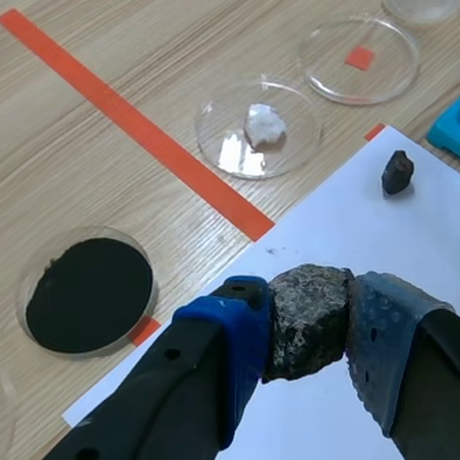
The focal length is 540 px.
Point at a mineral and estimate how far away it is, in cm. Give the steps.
Location: (307, 311)
Edge pixels: (305, 375), (312, 263)
Size in pixels = √((312 − 305)² + (375 − 263)²) = 112 px
Real size ≈ 3.0 cm
Distance from the camera = focal length × real size / size in pixels = 540 × 3.0 / 112 = 14.5 cm
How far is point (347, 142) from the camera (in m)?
0.380
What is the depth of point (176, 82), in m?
0.411
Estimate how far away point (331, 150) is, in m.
0.377
